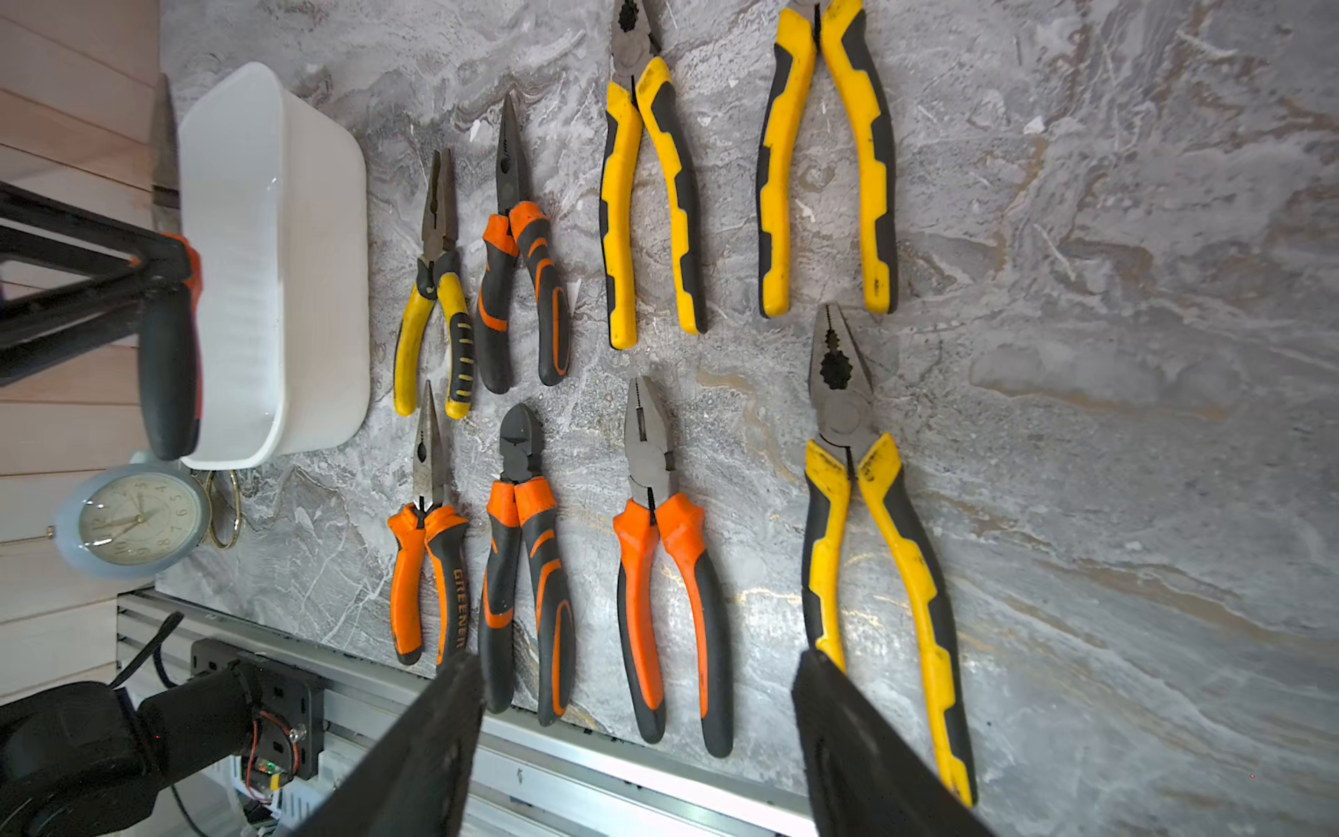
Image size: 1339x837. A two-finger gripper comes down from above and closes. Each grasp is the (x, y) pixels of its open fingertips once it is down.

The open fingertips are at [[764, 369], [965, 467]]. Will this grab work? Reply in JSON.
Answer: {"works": true}

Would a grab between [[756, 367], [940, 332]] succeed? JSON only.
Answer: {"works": false, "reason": "off_balance"}

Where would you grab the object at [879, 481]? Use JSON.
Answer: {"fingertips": [[779, 529], [963, 522]]}

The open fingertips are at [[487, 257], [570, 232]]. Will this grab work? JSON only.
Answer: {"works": true}

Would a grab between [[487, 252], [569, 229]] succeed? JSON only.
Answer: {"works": true}

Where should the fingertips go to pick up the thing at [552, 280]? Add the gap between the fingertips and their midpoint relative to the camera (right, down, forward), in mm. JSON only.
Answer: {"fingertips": [[474, 262], [575, 185]], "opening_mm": 82, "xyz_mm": [-73, -103, 277]}

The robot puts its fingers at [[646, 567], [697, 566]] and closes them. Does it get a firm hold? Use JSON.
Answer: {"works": false, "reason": "too_narrow"}

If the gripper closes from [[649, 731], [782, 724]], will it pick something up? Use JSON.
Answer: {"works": false, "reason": "off_balance"}

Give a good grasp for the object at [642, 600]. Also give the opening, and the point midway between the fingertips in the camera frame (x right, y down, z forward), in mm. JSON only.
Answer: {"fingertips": [[610, 559], [741, 552]], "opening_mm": 71, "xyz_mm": [13, 65, 230]}

